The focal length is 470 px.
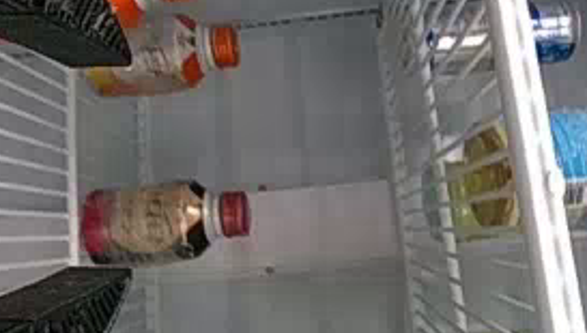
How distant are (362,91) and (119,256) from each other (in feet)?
1.044

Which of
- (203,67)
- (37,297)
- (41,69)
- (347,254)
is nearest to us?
(37,297)

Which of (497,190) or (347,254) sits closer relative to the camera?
(497,190)

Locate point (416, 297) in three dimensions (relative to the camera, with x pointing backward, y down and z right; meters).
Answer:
(-0.471, 0.132, 0.123)

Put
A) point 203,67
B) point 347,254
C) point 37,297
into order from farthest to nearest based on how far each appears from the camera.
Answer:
point 347,254
point 203,67
point 37,297

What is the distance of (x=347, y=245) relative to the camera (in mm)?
514

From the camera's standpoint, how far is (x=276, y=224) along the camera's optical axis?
523mm

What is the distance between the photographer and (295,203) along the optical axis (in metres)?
0.523

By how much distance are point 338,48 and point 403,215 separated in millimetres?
206

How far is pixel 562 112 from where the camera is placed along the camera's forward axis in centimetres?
23.6

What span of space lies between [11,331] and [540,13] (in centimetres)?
41.1

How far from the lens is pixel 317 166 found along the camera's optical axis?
0.536m

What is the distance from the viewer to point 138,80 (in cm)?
39.2

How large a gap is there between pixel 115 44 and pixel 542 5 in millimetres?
354

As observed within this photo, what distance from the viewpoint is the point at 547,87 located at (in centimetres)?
53.2

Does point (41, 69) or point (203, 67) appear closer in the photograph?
point (41, 69)

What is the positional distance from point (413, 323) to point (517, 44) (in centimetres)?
36.3

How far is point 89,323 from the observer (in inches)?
5.54

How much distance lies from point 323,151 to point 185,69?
0.664 feet

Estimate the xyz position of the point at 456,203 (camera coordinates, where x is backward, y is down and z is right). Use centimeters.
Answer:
(-28.7, 2.2, 10.0)

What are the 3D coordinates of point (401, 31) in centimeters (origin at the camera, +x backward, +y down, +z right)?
(-41.3, -12.0, 9.5)

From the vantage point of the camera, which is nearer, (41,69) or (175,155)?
(41,69)

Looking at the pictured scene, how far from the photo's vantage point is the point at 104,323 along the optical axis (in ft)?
0.489
